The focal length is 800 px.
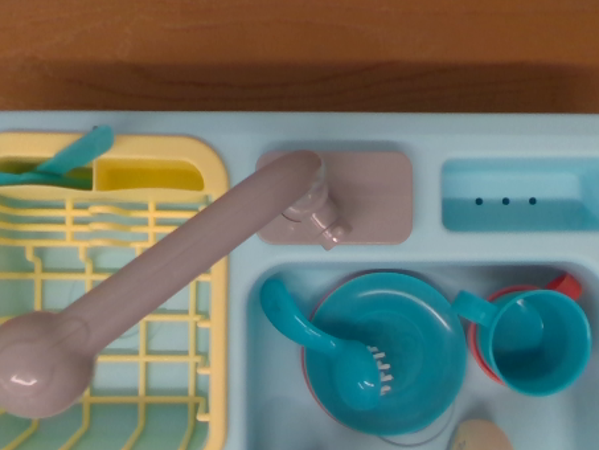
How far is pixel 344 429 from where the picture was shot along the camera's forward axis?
49.0 cm

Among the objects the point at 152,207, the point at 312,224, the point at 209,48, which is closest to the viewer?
the point at 312,224

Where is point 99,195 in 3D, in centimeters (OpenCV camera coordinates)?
(-11.0, -1.6, 44.5)

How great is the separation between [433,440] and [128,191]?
0.237 meters

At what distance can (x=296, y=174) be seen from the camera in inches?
11.81

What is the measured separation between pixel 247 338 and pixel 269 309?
4.5 cm

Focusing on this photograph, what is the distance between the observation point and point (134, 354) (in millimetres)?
487

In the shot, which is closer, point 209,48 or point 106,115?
point 106,115

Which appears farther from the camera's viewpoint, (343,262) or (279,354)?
(279,354)

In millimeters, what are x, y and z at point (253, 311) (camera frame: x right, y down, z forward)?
(-27, 50, 464)

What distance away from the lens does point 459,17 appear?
0.558m

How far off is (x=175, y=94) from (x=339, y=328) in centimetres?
19.6

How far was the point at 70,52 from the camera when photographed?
55.2 cm

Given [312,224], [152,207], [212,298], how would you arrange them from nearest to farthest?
1. [312,224]
2. [212,298]
3. [152,207]

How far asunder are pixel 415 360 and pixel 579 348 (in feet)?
0.315

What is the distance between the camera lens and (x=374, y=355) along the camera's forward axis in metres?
0.468

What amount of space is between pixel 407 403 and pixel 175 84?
0.260 meters

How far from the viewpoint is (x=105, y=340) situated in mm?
252

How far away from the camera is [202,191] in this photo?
43.3 cm

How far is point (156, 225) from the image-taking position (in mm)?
476

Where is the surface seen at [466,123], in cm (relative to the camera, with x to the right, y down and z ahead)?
(9.2, -5.6, 44.8)

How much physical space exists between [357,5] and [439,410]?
0.899 ft

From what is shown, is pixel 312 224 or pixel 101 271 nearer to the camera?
pixel 312 224
